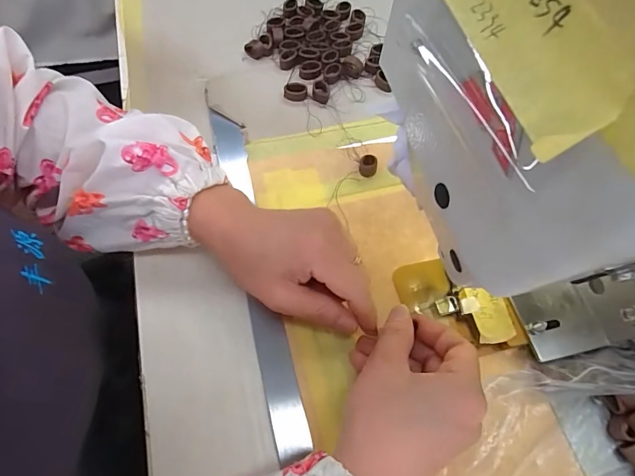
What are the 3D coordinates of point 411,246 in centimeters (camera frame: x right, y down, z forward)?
(7.1, 0.6, 31.4)

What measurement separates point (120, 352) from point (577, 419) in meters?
0.339

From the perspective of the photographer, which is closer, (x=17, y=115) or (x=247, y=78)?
(x=17, y=115)

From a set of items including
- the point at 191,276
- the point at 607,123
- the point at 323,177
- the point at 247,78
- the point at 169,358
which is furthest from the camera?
the point at 247,78

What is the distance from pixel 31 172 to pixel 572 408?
38.7 centimetres

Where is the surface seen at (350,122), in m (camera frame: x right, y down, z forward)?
(0.029, -0.102, 0.361)

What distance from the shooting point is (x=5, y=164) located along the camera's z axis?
0.251 metres

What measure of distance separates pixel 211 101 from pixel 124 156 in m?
0.145

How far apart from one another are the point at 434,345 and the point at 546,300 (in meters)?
0.093

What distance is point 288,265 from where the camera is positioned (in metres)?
0.242

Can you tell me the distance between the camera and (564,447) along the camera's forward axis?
26.0 cm

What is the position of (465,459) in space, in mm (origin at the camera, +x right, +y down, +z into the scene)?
(88, 133, 248)

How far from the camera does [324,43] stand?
392 mm

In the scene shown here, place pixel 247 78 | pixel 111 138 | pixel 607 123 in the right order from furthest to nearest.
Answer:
pixel 247 78 > pixel 111 138 > pixel 607 123

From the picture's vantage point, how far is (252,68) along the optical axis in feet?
1.269

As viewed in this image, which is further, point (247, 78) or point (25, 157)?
point (247, 78)

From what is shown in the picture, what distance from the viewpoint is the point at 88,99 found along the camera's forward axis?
27.2 centimetres

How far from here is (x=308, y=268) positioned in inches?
9.48

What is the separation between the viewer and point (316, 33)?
0.396 meters

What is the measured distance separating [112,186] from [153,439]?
16.2 centimetres

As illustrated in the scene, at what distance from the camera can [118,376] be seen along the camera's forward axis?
325 millimetres

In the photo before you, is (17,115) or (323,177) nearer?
(17,115)

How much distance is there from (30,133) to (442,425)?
0.295 meters
